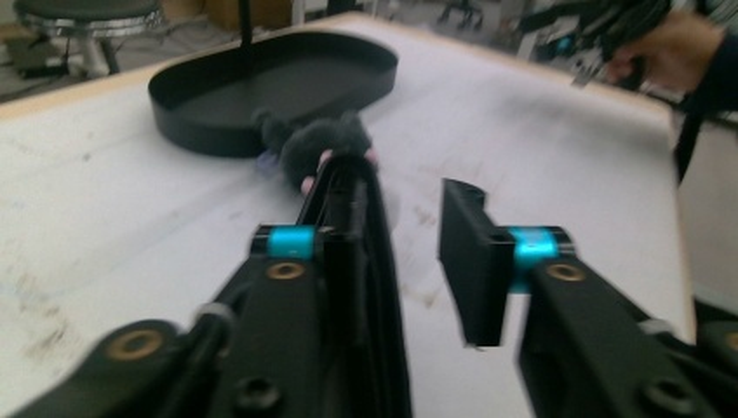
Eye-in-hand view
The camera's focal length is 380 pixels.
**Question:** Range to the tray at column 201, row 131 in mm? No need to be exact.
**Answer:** 289

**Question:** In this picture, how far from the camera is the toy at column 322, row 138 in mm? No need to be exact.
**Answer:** 252

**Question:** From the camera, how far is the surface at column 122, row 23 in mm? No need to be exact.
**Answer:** 909

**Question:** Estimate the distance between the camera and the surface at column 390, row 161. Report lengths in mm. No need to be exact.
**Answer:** 334

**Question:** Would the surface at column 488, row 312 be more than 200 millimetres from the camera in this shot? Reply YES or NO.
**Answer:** NO

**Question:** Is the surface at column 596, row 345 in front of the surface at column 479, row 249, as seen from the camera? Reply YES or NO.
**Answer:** YES

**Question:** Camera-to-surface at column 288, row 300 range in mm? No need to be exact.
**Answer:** 64

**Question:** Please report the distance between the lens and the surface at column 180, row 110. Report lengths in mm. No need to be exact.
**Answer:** 352

